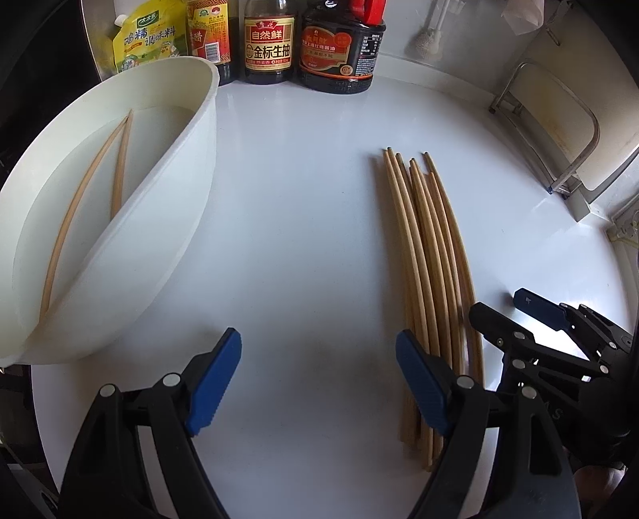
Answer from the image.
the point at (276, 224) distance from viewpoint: 6.4 inches
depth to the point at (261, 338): 5.2 inches
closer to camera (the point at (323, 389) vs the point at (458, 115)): the point at (323, 389)
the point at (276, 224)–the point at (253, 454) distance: 5.8 inches
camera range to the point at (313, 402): 4.7 inches
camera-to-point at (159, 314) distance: 5.0 inches
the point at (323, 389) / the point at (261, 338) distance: 1.8 inches
